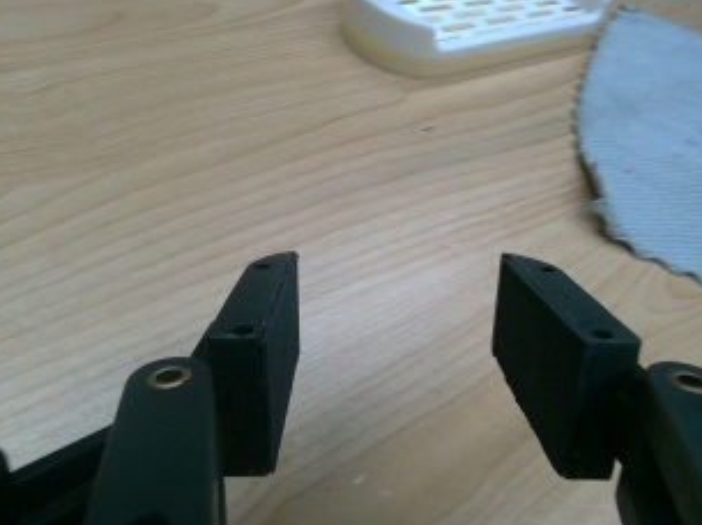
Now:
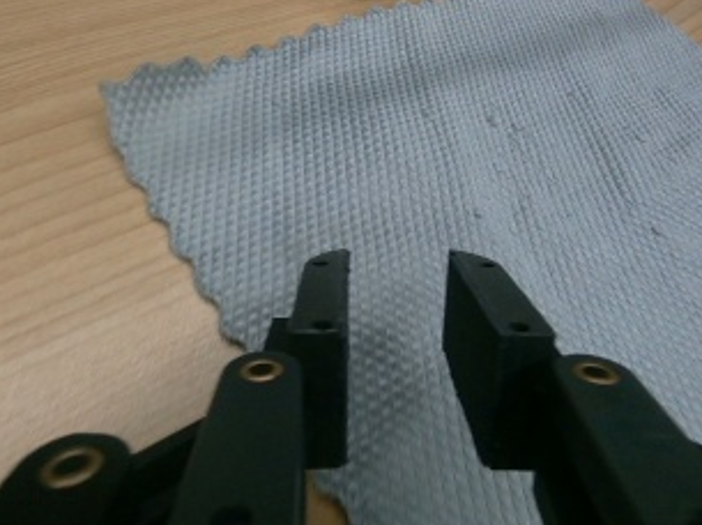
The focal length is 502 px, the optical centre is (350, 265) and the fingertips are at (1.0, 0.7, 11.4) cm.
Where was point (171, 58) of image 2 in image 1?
[264, 123]
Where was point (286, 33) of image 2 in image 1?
[357, 104]
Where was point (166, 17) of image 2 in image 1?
[257, 88]
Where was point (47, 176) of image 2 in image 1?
[174, 217]
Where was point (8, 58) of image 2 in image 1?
[134, 120]
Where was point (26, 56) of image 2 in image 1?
[148, 118]
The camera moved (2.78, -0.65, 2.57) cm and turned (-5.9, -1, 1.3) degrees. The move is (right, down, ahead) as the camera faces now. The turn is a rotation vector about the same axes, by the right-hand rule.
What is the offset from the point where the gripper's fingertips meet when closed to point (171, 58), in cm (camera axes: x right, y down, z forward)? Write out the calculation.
Same point in image 1: (264, 123)
Lens distortion: small
With the camera's turn undone = (264, 123) rotated by (5.9, 1, -1.3) degrees = (266, 68)
Shift in x = 266 - 171 = 95 px
Pixels from centre = 266 - 350 = -84 px
Depth = (focal length * move right - pixels from centre * move ahead) / shift = (502 * 2.78 - (-84) * 2.57) / 95 = (1395.56 - (-215.88)) / 95 = 1611.44 / 95 = 17.0 cm
Right of the camera = (x - centre x) * depth / focal length = (171 - 350) * 17.0 / 502 = -6.1 cm
Down from the camera = (y - centre y) * depth / focal length = (58 - 265) * 17.0 / 502 = -7.0 cm
From the fingertips = (right, down, depth) - fingertips = (-6.1, -7.0, 17.0) - (1.0, 0.7, 11.4) = (-7.1, -7.7, 5.6) cm
If I closed now, would that point be between the fingertips? no
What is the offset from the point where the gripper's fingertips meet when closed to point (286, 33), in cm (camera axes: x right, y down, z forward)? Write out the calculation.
Same point in image 1: (357, 104)
Lens distortion: small
With the camera's turn undone = (357, 104) rotated by (5.9, 1, -1.3) degrees = (362, 45)
Shift in x = 362 - 286 = 76 px
Pixels from centre = 362 - 350 = 12 px
Depth = (focal length * move right - pixels from centre * move ahead) / shift = (502 * 2.78 - 12 * 2.57) / 76 = (1395.56 - 30.84) / 76 = 1364.72 / 76 = 18.0 cm
Right of the camera = (x - centre x) * depth / focal length = (286 - 350) * 18.0 / 502 = -2.3 cm
Down from the camera = (y - centre y) * depth / focal length = (33 - 265) * 18.0 / 502 = -8.3 cm
From the fingertips = (right, down, depth) - fingertips = (-2.3, -8.3, 18.0) - (1.0, 0.7, 11.4) = (-3.3, -9.0, 6.6) cm
If I closed now, would that point be between the fingertips? no
